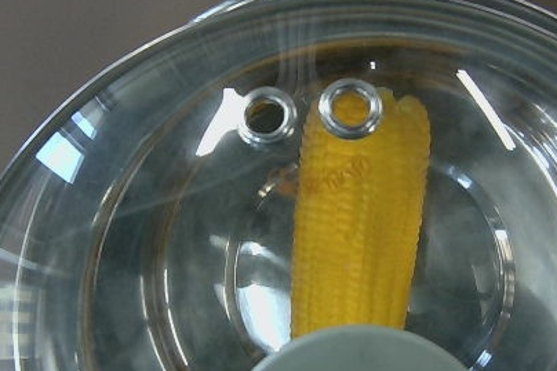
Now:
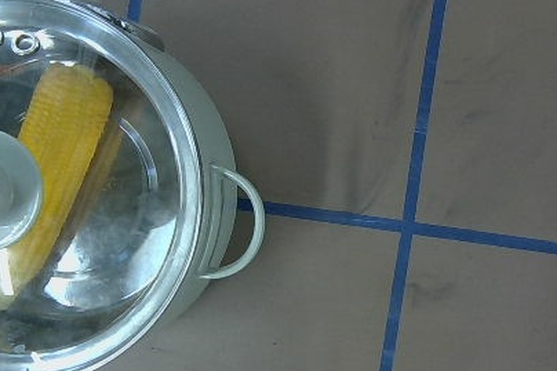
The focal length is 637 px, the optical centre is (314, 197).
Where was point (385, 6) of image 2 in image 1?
out of view
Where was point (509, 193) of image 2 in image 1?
out of view
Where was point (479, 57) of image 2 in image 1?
out of view
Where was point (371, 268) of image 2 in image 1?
out of view
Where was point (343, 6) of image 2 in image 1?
out of view
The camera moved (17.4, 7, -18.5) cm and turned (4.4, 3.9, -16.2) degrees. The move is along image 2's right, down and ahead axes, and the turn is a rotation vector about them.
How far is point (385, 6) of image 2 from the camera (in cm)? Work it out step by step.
Match in image 1: out of view, so can't triangulate
Depth by eye ≈ 50.5 cm
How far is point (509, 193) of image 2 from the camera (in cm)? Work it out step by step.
Match in image 1: out of view, so can't triangulate
Depth by eye ≈ 50.7 cm
